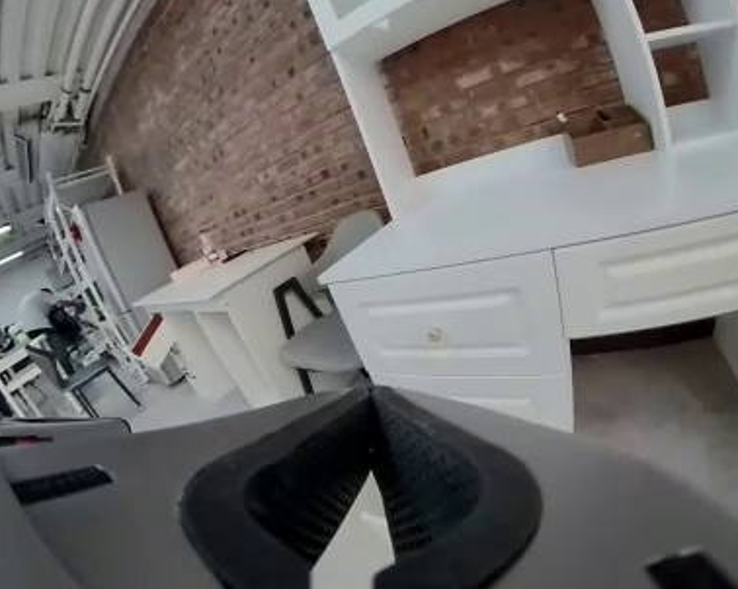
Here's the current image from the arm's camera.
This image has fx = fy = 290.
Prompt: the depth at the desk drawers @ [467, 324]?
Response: 462 mm

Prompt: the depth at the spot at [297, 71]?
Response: 987 mm

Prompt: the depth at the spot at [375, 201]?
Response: 1153 mm

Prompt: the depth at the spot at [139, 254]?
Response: 1856 mm

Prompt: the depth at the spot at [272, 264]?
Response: 1132 mm

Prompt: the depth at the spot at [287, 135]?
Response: 1169 mm

